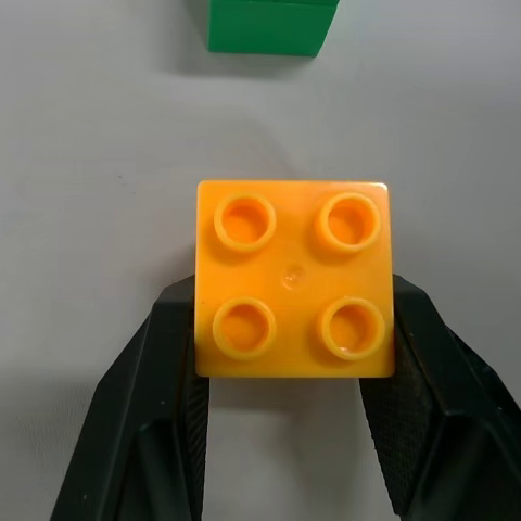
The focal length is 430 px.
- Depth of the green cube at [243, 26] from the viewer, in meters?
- 0.105 m
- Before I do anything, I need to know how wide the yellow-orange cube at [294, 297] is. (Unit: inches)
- 1.3 in
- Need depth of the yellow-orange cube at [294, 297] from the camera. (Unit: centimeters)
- 7.3 cm
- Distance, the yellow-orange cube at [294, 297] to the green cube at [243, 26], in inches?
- 2.8 in
